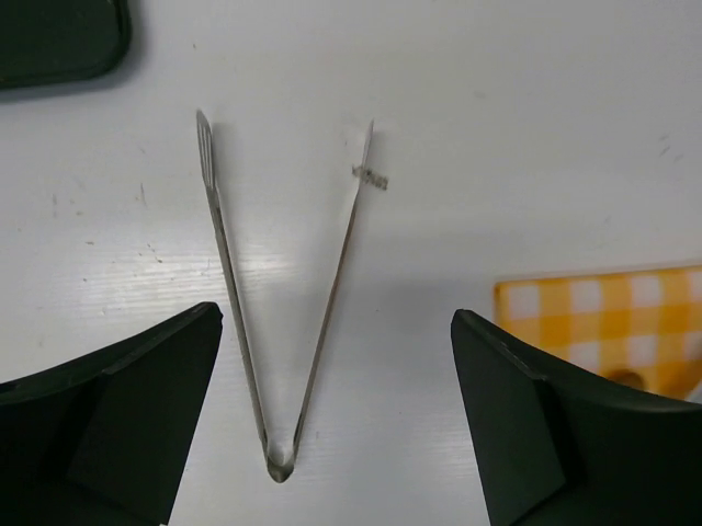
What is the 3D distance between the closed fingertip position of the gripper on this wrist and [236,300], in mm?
198

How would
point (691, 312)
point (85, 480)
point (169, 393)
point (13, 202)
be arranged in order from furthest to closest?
1. point (691, 312)
2. point (13, 202)
3. point (169, 393)
4. point (85, 480)

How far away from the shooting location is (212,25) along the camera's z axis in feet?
1.089

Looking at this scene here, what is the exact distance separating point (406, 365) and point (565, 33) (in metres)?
0.308

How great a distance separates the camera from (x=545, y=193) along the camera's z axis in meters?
0.355

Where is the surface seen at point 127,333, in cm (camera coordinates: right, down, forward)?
(-16.8, 5.0, 32.1)

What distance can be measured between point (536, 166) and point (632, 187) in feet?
0.286

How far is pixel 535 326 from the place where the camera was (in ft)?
1.125

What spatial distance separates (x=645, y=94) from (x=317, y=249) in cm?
31.0

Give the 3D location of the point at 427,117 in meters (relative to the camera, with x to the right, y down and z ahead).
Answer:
(0.061, -0.120, 0.347)

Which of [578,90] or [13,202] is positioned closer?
[13,202]

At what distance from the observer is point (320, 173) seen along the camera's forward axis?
33.8cm

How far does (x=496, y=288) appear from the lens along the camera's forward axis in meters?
0.347

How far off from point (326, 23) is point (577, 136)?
227 millimetres

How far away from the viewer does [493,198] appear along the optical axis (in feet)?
1.151

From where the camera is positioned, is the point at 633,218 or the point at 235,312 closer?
the point at 235,312

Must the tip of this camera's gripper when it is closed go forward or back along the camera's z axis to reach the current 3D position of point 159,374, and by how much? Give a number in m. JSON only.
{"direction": "back", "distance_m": 0.044}

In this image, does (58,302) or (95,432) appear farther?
(58,302)

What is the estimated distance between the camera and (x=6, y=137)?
0.316m

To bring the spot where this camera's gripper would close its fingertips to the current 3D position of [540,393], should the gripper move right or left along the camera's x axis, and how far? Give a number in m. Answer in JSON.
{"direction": "right", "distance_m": 0.041}

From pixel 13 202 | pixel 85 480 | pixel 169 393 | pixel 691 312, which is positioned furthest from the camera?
pixel 691 312

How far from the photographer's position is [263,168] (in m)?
0.334

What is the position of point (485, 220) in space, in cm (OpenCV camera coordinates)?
(10.9, -3.8, 35.0)

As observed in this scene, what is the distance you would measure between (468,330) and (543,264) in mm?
260

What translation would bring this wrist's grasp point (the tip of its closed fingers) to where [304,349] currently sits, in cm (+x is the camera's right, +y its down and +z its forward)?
(-3.0, 4.7, 18.5)

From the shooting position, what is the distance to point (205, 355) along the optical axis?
0.454ft
